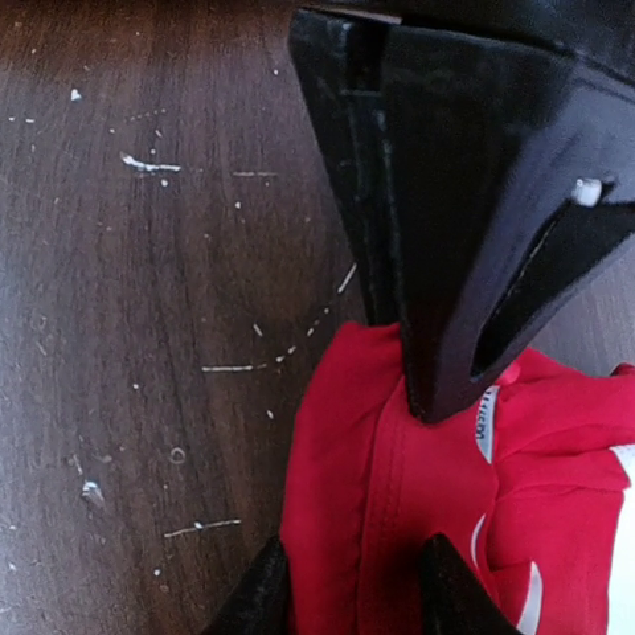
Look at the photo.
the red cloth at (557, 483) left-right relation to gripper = right
